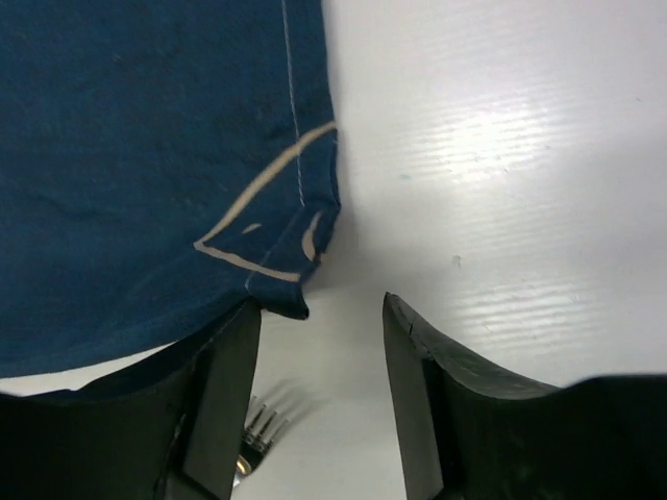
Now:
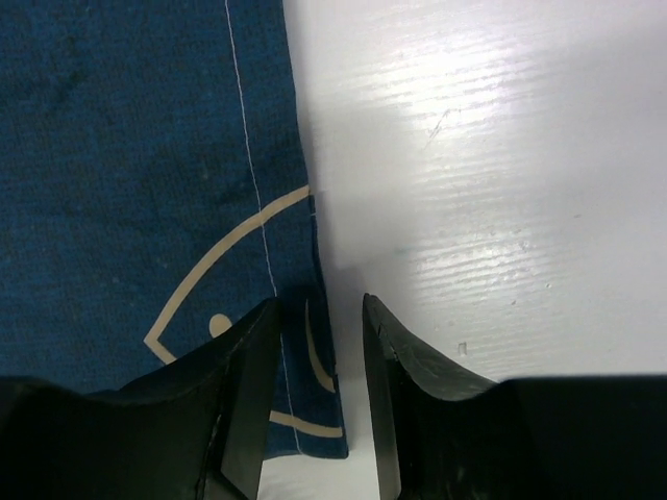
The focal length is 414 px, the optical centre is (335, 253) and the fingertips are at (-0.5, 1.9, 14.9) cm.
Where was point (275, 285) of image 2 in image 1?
[303, 200]
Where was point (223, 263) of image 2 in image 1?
[267, 187]
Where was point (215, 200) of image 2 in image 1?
[265, 136]
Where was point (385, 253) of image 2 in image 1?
[392, 179]
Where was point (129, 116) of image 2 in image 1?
[210, 76]
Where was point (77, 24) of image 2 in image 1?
[182, 15]
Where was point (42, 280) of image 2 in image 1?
[136, 201]
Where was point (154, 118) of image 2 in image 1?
[227, 76]
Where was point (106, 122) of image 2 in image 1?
[193, 81]
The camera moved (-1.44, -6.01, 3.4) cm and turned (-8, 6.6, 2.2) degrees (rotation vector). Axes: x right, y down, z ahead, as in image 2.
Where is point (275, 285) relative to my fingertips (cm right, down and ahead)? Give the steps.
Match in image 1: (303, 200)
Lens distortion: small
Without the rotation = (303, 200) rotated by (8, -6.6, -2.2) degrees = (249, 141)
Shift in y = 141 - 285 = -144 px
Pixels from centre = 141 - 253 = -112 px
Depth = (focal length * move down - pixels from centre * move ahead) / shift = (414 * (-6.01) - (-112) * 3.4) / (-144) = (-2488.14 - (-380.8)) / (-144) = -2107.34 / (-144) = 14.6 cm
Right of the camera = (x - centre x) * depth / focal length = (275 - 335) * 14.6 / 414 = -2.1 cm
Down from the camera = (y - centre y) * depth / focal length = (285 - 253) * 14.6 / 414 = 1.1 cm
From the fingertips = (right, down, depth) - fingertips = (-2.1, 1.1, 14.6) - (-0.5, 1.9, 14.9) = (-1.6, -0.8, -0.3) cm
If I closed now, would that point be between the fingertips? yes
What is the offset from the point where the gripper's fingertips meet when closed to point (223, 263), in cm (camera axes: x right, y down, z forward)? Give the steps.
Match in image 1: (267, 187)
Lens distortion: small
Without the rotation = (267, 187) rotated by (8, -6.6, -2.2) degrees = (210, 127)
Shift in y = 127 - 263 = -136 px
Pixels from centre = 127 - 253 = -126 px
Depth = (focal length * move down - pixels from centre * move ahead) / shift = (414 * (-6.01) - (-126) * 3.4) / (-136) = (-2488.14 - (-428.4)) / (-136) = -2059.74 / (-136) = 15.1 cm
Right of the camera = (x - centre x) * depth / focal length = (223 - 335) * 15.1 / 414 = -4.1 cm
Down from the camera = (y - centre y) * depth / focal length = (263 - 253) * 15.1 / 414 = 0.4 cm
From the fingertips = (right, down, depth) - fingertips = (-4.1, 0.4, 15.1) - (-0.5, 1.9, 14.9) = (-3.6, -1.5, 0.2) cm
If I closed now, would that point be between the fingertips? maybe
